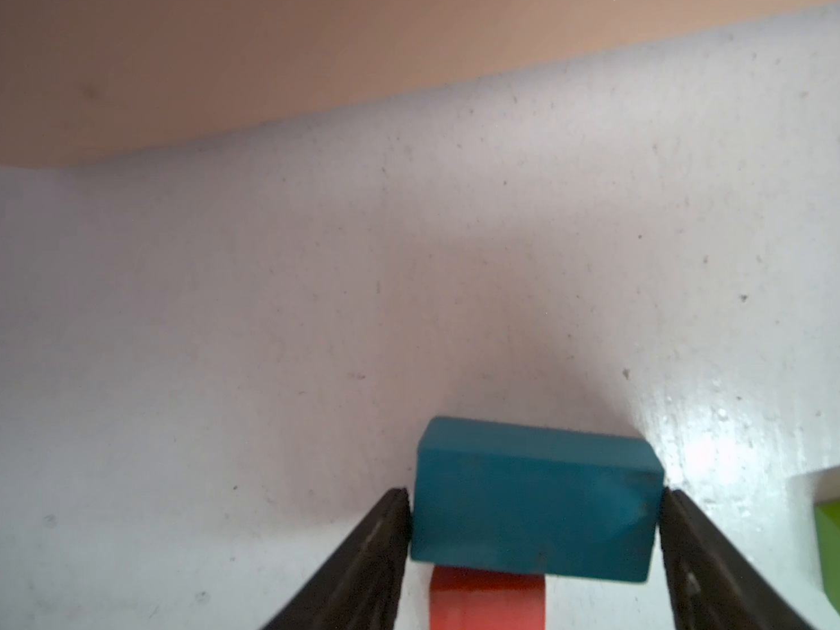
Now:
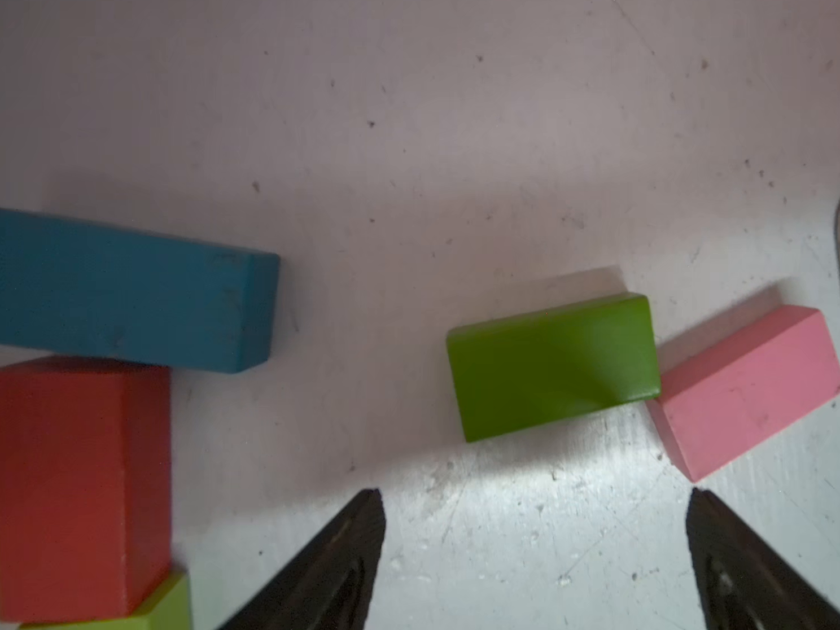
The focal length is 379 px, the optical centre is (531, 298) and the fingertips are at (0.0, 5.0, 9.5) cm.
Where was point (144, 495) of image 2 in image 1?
out of view
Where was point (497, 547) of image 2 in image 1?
out of view
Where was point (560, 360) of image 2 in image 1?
out of view
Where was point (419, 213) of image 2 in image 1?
[788, 386]
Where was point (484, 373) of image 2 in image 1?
out of view
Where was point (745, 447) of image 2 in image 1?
out of view
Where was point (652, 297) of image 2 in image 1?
out of view
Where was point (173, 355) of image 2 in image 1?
[587, 569]
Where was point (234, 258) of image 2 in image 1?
[650, 476]
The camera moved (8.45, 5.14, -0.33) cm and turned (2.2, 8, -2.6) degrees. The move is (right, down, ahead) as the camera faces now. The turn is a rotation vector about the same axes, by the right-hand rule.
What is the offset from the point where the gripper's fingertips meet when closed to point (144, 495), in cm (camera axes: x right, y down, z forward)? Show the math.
In image 1: out of view, so can't triangulate
Depth ≈ 10.1 cm
Right of the camera ≈ -10.4 cm
Down from the camera ≈ 5.0 cm
From the fingertips = (right, down, depth) - fingertips = (-10.4, 5.0, 10.1) - (0.0, 5.0, 9.5) = (-10.4, 0.0, 0.6) cm
Between the fingers? no
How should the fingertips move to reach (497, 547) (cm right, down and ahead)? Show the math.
In image 1: out of view, so can't triangulate
Depth ≈ 12.4 cm
Right of the camera ≈ -1.1 cm
Down from the camera ≈ 7.7 cm
From the fingertips = (right, down, depth) - fingertips = (-1.1, 7.7, 12.4) - (0.0, 5.0, 9.5) = (-1.1, 2.7, 2.9) cm
Between the fingers? no
